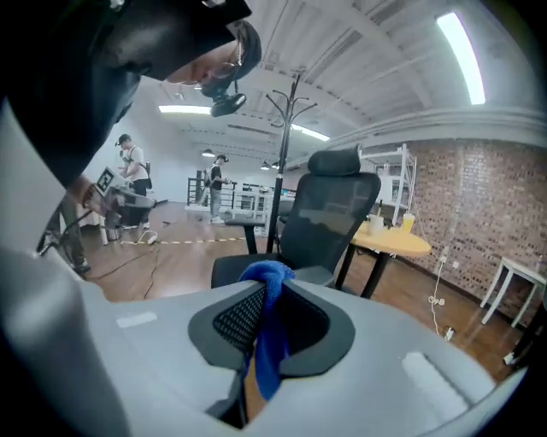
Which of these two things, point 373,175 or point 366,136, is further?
point 366,136

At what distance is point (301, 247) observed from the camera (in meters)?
0.646

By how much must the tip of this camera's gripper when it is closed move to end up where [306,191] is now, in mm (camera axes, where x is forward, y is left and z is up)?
(614, -180, 207)

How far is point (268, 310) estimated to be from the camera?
0.094 meters

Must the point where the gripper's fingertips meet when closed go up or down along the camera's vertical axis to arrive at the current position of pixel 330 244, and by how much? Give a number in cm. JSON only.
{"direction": "down", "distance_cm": 5.6}

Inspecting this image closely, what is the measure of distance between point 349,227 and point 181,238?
219.2 centimetres

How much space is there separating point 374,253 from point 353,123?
2.862m

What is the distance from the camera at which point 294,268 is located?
67.1cm

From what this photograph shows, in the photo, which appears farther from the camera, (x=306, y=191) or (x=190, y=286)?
(x=190, y=286)

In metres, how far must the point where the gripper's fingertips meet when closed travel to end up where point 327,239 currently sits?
0.475

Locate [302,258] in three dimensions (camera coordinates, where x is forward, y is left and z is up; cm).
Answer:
(62.0, -13.3, -20.0)

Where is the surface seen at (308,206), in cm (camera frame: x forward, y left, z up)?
(67.3, -17.4, 6.0)

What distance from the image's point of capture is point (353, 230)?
17.32 inches

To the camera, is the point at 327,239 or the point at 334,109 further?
the point at 334,109

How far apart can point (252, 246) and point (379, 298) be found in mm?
1453

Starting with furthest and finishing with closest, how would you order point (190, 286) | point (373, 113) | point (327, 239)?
1. point (373, 113)
2. point (190, 286)
3. point (327, 239)

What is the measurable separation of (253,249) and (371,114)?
361.5cm

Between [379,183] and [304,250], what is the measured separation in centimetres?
43.8

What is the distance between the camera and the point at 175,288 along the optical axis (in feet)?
2.874

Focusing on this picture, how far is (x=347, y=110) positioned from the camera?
6.917 ft

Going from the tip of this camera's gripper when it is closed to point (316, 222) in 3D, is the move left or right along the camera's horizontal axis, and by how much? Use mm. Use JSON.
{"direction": "right", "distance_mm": 200}

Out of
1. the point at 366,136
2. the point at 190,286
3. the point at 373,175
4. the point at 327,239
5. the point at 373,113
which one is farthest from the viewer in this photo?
the point at 366,136

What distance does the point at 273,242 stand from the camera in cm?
95.8

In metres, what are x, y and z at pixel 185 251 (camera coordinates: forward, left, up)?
(1.457, 1.182, -0.434)

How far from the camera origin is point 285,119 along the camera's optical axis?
0.785m

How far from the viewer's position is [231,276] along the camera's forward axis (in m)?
0.587

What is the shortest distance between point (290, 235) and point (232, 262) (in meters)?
0.366
